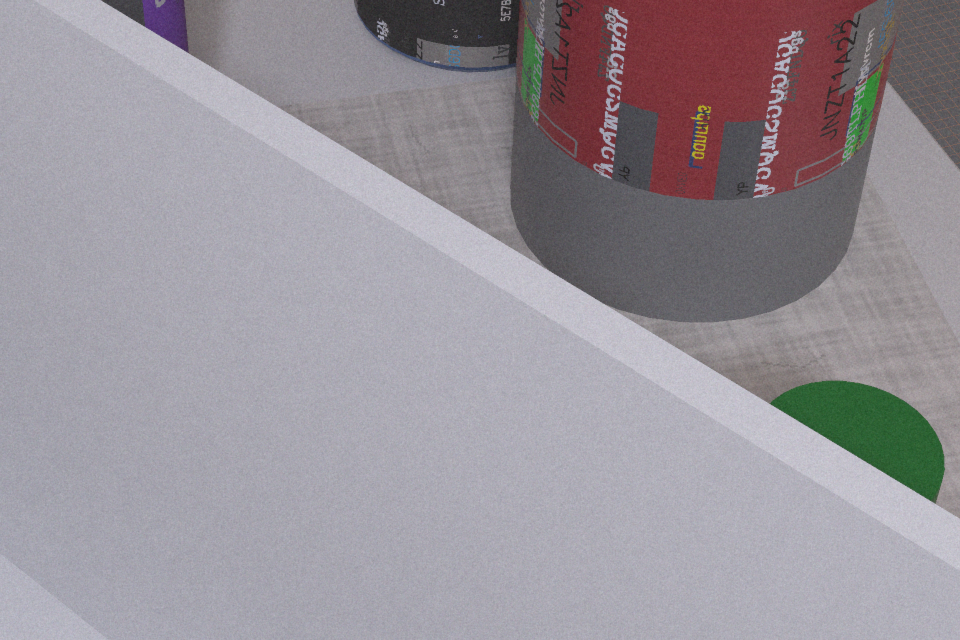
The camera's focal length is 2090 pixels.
What distance is the spot at pixel (936, 130) from the camera at?
167.6 cm

Let me check the distance from the spot at pixel (772, 593) to the spot at pixel (936, 130).
146.1 cm

For the spot at pixel (772, 593) and the spot at pixel (267, 295), whose distance to the camera is larger?
the spot at pixel (267, 295)

If you stretched a string from the spot at pixel (463, 233) straight to the spot at pixel (83, 444), how long would it be?
13.4 cm

Who's farther from the camera here, the spot at pixel (937, 18) or the spot at pixel (374, 168)?
the spot at pixel (937, 18)

